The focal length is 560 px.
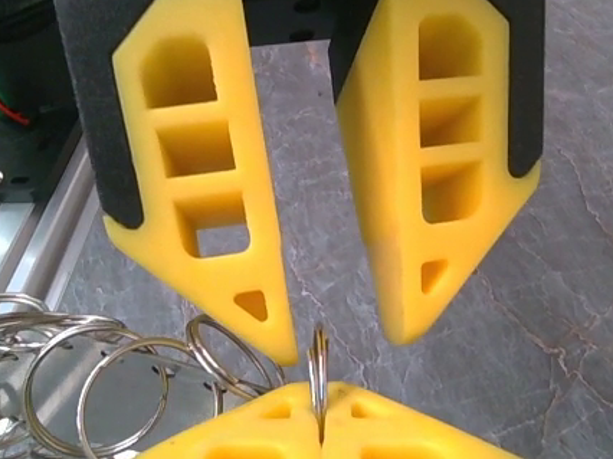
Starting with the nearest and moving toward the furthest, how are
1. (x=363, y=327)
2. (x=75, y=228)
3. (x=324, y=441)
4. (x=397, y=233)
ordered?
(x=324, y=441) → (x=397, y=233) → (x=363, y=327) → (x=75, y=228)

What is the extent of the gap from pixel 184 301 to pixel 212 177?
211 millimetres

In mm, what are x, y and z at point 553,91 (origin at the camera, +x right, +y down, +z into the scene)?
(176, -98, 389)

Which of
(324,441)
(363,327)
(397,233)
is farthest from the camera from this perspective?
(363,327)

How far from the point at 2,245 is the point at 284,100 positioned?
20.2cm

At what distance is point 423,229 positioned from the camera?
9.4 cm

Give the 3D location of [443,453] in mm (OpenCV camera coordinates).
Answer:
(17, 28, 70)

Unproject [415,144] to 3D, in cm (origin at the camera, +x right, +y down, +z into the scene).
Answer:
(1.8, -1.4, 9.1)

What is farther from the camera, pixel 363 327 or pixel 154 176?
pixel 363 327

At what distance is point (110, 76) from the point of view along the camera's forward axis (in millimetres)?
82

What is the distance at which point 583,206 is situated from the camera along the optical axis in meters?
0.314

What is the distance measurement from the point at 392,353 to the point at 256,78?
9.75 inches

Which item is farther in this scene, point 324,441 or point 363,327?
point 363,327

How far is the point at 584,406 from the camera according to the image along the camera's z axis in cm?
23.8

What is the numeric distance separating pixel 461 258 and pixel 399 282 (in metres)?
0.011

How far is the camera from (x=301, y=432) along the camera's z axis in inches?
2.94

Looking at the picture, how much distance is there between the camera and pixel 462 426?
23.7 cm

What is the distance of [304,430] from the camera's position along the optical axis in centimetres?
7.5

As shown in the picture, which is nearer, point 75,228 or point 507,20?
point 507,20

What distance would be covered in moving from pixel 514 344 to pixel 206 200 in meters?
0.213

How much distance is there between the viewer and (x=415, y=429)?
0.075 metres

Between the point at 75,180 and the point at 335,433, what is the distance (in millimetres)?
326

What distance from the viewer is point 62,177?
361 mm
